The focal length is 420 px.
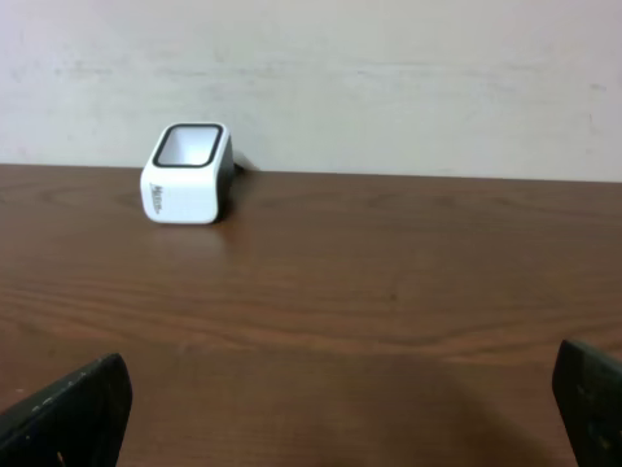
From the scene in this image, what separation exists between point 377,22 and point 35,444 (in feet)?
1.761

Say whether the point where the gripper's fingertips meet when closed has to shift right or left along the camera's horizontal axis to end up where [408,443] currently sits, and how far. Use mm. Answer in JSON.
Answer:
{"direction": "right", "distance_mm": 56}

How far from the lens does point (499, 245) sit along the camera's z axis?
1.442 feet

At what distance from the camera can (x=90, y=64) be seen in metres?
0.586

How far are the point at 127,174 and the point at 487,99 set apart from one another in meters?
0.523

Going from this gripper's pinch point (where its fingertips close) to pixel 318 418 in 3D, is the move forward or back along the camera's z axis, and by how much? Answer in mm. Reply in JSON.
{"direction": "forward", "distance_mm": 183}

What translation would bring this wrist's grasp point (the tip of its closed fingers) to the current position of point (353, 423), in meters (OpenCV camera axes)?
(0.023, 0.090, 0.179)

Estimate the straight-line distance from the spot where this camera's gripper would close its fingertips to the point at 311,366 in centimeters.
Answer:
23.1

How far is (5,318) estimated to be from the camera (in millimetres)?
379

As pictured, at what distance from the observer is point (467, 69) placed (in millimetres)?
514

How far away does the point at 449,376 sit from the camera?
0.984 feet

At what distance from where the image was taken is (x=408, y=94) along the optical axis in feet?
1.774

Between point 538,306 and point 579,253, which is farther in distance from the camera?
point 579,253

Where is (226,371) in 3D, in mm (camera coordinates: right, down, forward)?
(-63, 102, 316)

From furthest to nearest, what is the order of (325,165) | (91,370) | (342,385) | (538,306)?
(325,165) → (538,306) → (342,385) → (91,370)

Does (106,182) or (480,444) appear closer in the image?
(480,444)

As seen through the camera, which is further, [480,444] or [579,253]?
[579,253]

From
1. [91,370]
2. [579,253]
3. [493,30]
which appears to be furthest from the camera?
[493,30]

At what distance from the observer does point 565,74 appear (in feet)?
1.634

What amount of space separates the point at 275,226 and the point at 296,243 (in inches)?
1.78

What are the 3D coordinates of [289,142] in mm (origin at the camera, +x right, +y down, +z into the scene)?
(-29, -130, 600)

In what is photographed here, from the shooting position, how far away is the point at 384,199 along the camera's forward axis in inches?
21.38

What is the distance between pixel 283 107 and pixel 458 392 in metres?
0.428

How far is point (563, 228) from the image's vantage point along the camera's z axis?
18.20 inches

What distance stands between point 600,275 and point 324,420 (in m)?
0.304

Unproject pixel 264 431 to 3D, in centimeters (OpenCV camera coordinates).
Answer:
(-2.9, 12.7, 27.2)

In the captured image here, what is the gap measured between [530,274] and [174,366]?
33.0 cm
